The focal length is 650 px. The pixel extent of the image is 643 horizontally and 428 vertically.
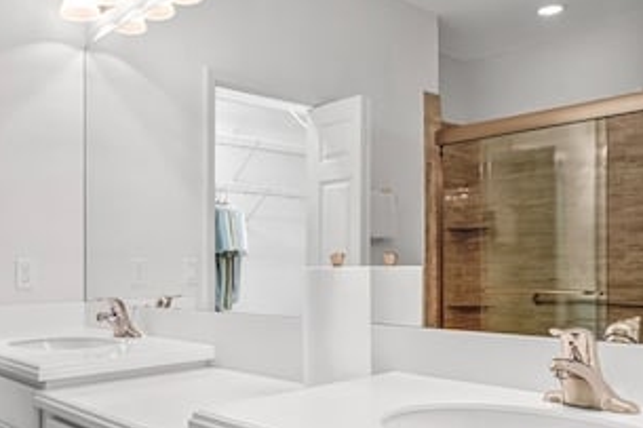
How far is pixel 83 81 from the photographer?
8.21ft

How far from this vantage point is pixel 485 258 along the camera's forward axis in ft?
4.42

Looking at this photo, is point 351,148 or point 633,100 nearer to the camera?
point 633,100

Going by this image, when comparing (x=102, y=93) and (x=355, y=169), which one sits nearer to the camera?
(x=355, y=169)

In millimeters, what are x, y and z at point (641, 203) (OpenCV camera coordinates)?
(528, -9, 1175)

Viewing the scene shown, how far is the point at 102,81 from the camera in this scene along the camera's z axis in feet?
7.97

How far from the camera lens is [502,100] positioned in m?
1.37

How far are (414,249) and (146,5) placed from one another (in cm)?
135

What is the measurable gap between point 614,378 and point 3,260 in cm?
192

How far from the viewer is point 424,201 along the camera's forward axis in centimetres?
145

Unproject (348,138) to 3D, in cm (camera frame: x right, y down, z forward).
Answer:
(6, -17, 160)

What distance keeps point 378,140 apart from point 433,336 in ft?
1.51

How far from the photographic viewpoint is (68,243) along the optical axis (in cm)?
239

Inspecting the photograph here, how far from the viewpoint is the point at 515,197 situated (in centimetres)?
131

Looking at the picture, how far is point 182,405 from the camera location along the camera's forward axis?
132cm

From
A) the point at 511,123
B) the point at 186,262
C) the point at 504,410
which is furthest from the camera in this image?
the point at 186,262

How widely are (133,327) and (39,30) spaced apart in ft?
3.75

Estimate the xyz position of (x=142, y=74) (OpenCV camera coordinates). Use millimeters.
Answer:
(-617, -465, 2266)

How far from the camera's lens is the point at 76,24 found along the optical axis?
2501 millimetres

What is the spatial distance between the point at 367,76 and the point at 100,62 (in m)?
1.30

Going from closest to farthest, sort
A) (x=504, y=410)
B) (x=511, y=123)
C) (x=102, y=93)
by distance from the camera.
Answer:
(x=504, y=410), (x=511, y=123), (x=102, y=93)

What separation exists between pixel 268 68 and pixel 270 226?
16.7 inches

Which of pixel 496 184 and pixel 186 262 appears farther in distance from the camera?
pixel 186 262
